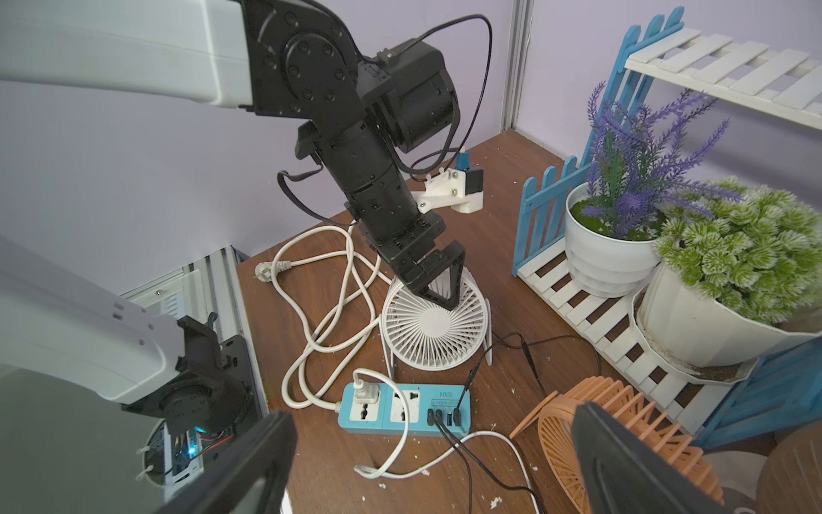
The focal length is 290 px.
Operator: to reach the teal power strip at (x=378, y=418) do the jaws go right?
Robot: nope
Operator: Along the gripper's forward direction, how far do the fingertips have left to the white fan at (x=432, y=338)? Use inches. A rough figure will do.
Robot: 8in
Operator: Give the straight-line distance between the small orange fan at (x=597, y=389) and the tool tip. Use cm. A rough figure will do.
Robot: 25cm
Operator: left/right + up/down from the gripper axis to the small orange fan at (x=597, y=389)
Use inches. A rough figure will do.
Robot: right by 7in, then down by 5in
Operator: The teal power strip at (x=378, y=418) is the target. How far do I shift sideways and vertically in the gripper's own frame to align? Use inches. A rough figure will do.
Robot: left by 2in, then down by 9in
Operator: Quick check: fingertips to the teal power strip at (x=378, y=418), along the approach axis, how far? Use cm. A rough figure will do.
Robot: 16cm
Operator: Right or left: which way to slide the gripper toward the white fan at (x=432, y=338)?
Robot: right
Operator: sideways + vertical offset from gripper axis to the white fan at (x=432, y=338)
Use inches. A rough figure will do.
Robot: right by 1in, then down by 6in
